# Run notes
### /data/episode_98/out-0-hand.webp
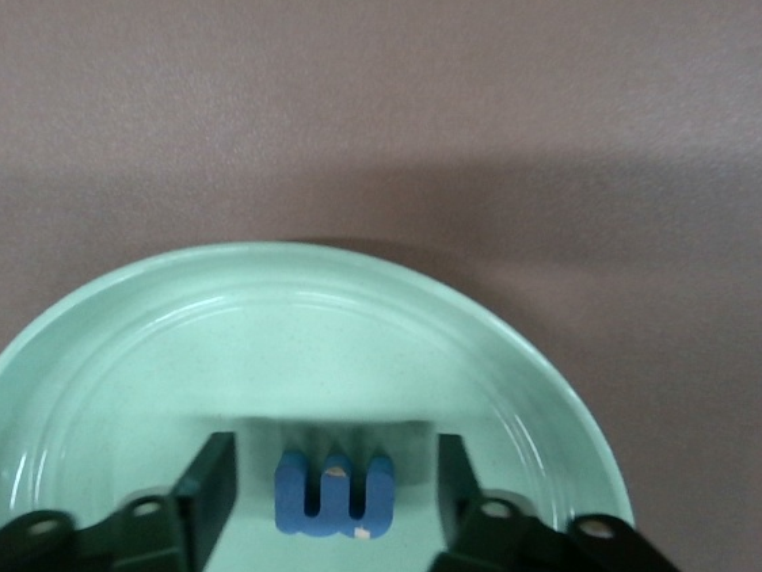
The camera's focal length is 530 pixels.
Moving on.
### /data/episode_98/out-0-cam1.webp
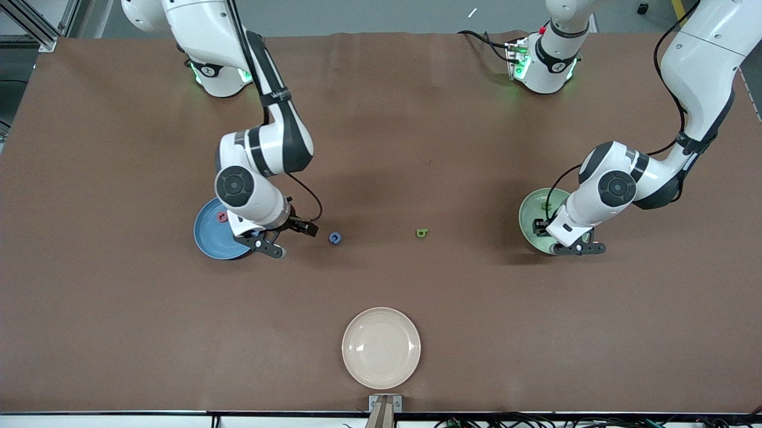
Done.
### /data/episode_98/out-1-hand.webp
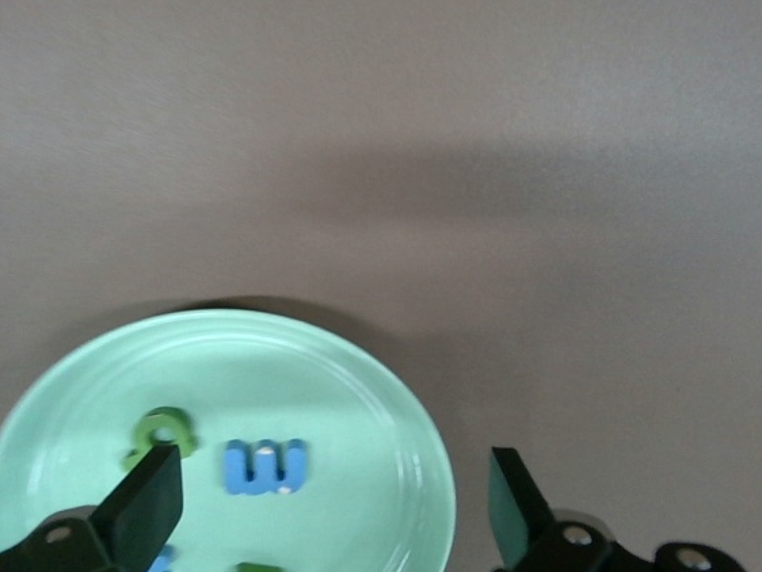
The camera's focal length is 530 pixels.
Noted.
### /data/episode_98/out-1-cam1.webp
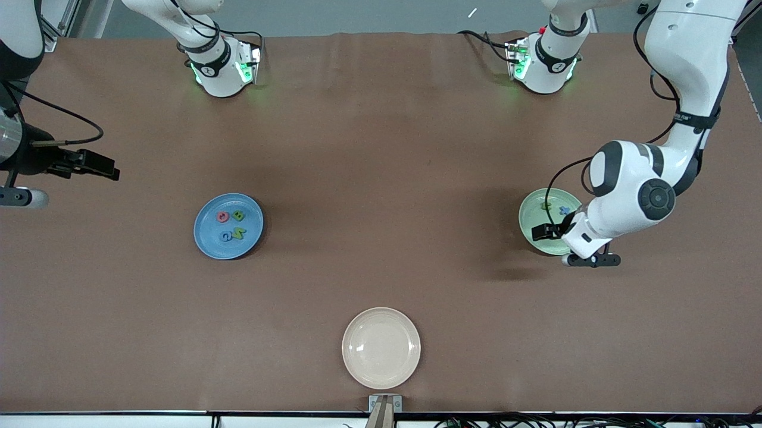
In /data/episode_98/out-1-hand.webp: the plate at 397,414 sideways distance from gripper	right: 0.9 inches
